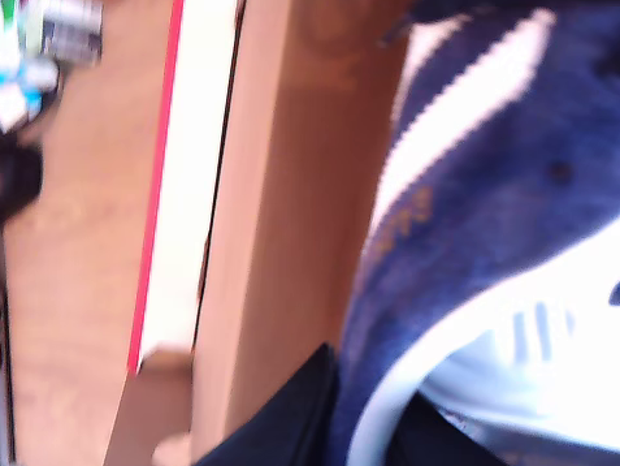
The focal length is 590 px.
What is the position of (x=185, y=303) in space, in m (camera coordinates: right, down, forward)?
(-0.083, 0.047, 0.398)

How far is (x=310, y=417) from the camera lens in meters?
0.096

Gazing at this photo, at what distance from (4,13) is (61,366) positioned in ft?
1.027

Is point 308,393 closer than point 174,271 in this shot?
Yes

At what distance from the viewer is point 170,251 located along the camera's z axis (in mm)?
393

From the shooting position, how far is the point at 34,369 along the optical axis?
601 millimetres

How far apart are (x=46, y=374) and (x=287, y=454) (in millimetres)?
565

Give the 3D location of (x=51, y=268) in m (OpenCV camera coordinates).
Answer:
(-0.250, 0.035, 0.587)

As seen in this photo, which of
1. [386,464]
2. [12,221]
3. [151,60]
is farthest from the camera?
[12,221]

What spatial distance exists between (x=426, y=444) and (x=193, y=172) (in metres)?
0.321

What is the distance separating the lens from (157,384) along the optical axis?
14.66 inches

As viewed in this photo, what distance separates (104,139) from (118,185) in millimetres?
50

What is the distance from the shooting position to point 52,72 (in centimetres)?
56.3

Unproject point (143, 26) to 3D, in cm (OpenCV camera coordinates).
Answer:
(-13.6, -16.9, 49.4)

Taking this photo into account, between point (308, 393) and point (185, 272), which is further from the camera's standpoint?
point (185, 272)

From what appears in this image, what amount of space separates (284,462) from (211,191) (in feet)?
1.039

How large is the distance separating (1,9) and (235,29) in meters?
0.257

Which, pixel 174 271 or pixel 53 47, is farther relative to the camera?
pixel 53 47

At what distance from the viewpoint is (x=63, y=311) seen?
1.851ft

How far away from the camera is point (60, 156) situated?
586mm

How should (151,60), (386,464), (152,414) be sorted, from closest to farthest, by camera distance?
1. (386,464)
2. (152,414)
3. (151,60)

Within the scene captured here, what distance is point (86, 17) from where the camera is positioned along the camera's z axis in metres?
0.523

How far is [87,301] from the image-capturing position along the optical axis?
0.533 meters
